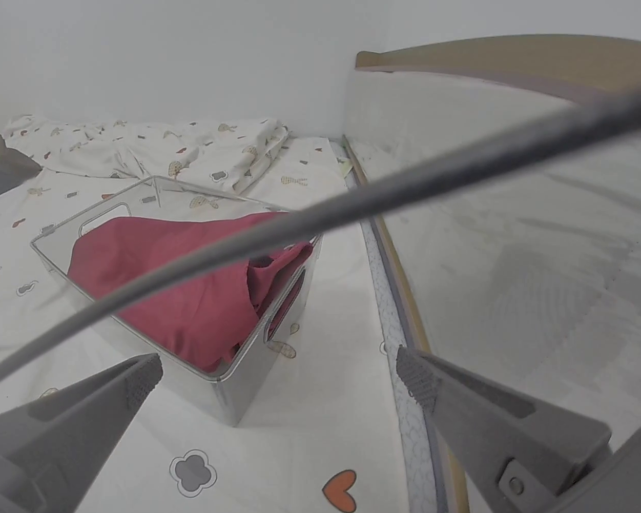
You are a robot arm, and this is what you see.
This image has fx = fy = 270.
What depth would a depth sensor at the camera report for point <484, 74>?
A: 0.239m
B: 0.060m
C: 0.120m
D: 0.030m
A
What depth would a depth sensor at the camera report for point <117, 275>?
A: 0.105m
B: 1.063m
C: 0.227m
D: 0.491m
C
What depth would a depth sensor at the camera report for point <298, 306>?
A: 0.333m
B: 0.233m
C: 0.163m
A
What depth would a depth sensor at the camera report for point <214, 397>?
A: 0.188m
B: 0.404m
A
